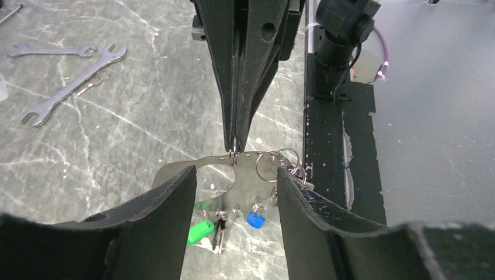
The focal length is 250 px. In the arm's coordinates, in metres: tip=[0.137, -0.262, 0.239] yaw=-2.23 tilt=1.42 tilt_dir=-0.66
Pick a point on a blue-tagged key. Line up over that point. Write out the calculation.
Blue-tagged key: at (255, 220)
Going straight down, the gripper lands at: (242, 237)
Gap right in the image: about 0.018 m
Gap up in the image: about 0.021 m
Image right, in the arm's axes = (cos(yaw), sin(yaw)) = (cos(-2.23), sin(-2.23)) = (-0.612, -0.790)
Image up, in the arm's axes = (-sin(yaw), cos(yaw)) = (0.790, -0.612)
Move = gap right * image right + gap up * image up = 0.018 * (-0.612, -0.790) + 0.021 * (0.790, -0.612) = (0.006, -0.027) m
Target = tip + move = (0.137, -0.262) + (0.006, -0.027) = (0.143, -0.289) m
Distance to move = sqrt(0.006^2 + (-0.027)^2) = 0.028 m
Lined up before moving (within 0.02 m)? 0.028 >= 0.02, so no
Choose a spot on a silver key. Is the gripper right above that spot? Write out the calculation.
Silver key: at (100, 77)
Going straight down, the gripper lands at: (242, 237)
Gap right in the image: about -0.275 m
Gap up in the image: about 0.283 m
Image right, in the arm's axes = (cos(yaw), sin(yaw)) = (cos(-2.23), sin(-2.23)) = (-0.612, -0.790)
Image up, in the arm's axes = (-sin(yaw), cos(yaw)) = (0.790, -0.612)
Move = gap right * image right + gap up * image up = -0.275 * (-0.612, -0.790) + 0.283 * (0.790, -0.612) = (0.392, 0.044) m
Target = tip + move = (0.137, -0.262) + (0.392, 0.044) = (0.529, -0.218) m
Distance to move = sqrt(0.392^2 + 0.044^2) = 0.394 m
Lined up (within 0.02 m)? 0.394 >= 0.02, so no
